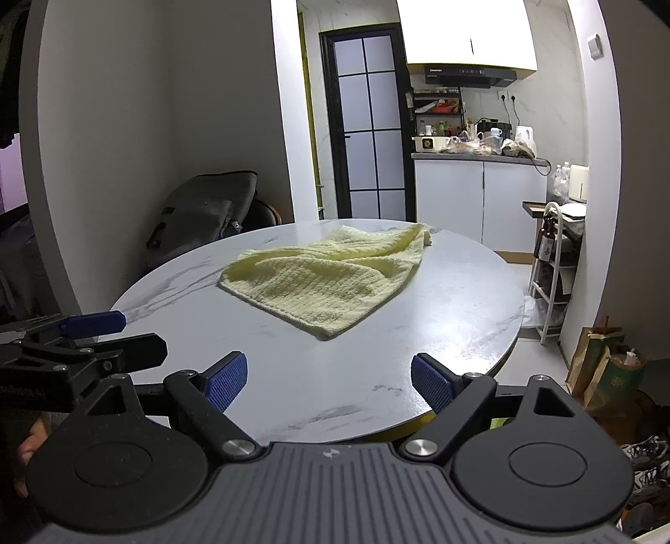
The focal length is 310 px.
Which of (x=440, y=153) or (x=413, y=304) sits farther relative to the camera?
(x=440, y=153)

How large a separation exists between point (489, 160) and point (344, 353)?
6.777 ft

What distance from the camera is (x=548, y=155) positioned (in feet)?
6.44

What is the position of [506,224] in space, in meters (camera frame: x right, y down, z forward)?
(1.247, -0.422, 1.953)

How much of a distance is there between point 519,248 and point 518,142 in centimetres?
78.0

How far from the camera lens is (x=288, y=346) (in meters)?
0.27

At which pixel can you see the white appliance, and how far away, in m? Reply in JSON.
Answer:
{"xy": [428, 143], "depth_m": 1.945}

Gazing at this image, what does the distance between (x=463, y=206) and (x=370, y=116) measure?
1.14m

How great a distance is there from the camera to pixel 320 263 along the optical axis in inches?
14.64

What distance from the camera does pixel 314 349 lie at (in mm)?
263

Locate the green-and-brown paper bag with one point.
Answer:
(614,375)

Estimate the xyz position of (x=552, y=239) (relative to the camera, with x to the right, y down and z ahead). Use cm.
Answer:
(95.0, -18.9, 108.8)

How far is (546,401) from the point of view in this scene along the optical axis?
7.3 cm

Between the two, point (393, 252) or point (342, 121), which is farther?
point (342, 121)

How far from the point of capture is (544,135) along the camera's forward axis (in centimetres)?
191.4

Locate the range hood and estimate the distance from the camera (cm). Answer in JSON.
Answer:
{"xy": [471, 75], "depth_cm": 169.5}

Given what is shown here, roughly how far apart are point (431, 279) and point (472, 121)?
2332 mm

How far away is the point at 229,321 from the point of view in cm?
31.9

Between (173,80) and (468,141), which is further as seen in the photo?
(468,141)

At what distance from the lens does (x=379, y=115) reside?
93.39 inches

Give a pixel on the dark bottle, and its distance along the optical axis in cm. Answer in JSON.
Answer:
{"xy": [545, 247], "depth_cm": 112.6}
